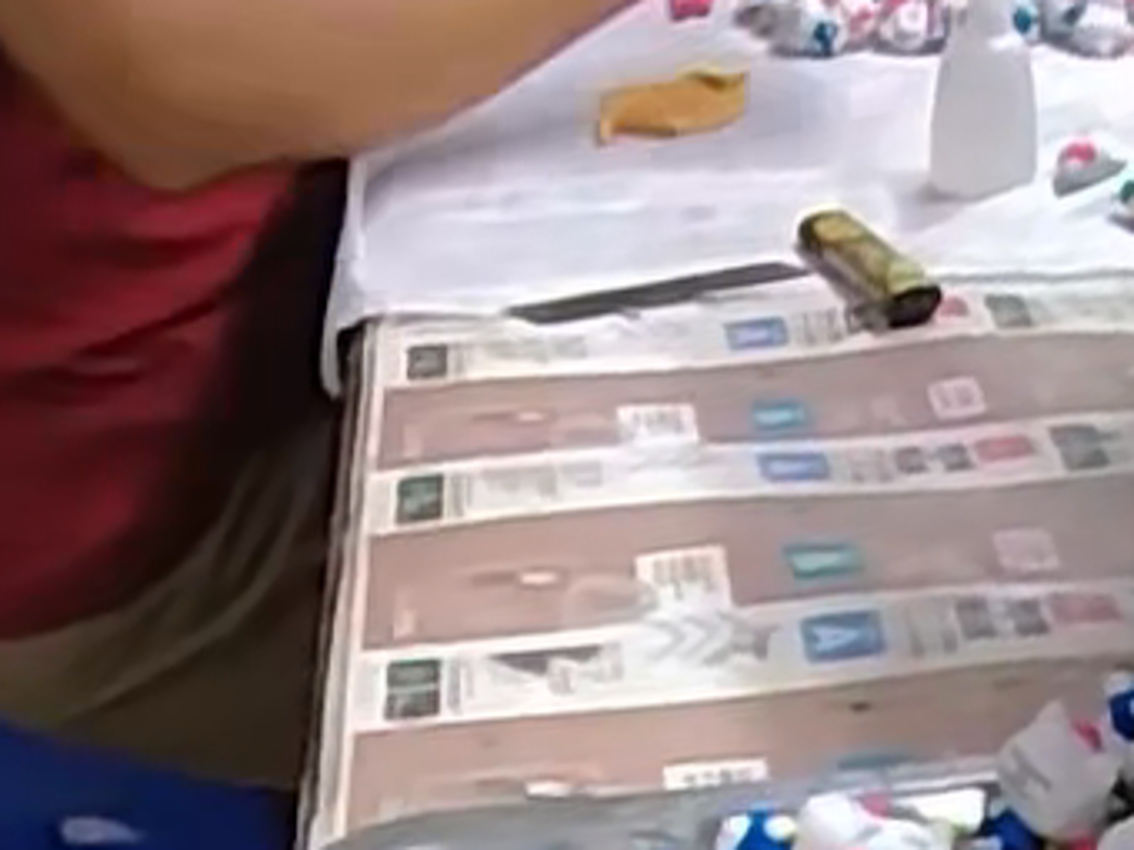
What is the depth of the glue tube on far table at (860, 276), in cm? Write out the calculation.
Edges: (806, 215), (922, 325)
Physical size ≈ 5.6 cm
Size in the image = √((922 − 806)² + (325 − 215)²) = 160 px
Focal length ≈ 2270 px
Distance from the camera = focal length × physical size ÷ size in the image = 2270 × 5.6 ÷ 160 = 79.5 cm
